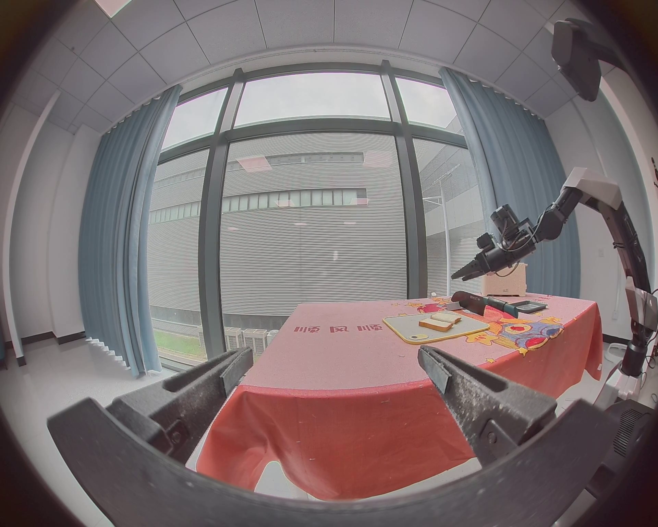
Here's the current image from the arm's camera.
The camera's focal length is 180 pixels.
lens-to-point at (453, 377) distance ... 6.5 centimetres
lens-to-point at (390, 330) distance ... 43.2 centimetres
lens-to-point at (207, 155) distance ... 111.7 centimetres
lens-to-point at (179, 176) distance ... 112.6 centimetres
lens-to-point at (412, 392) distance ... 20.0 centimetres
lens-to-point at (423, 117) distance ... 116.7 centimetres
